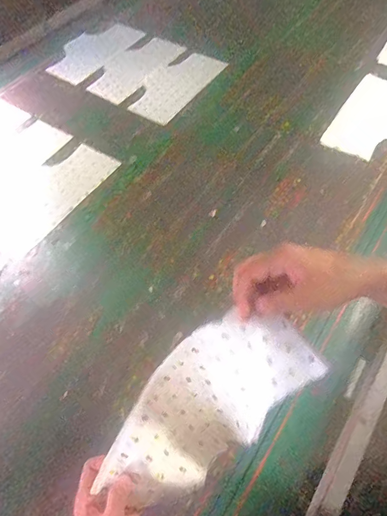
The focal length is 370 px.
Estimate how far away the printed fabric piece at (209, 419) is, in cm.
44.4
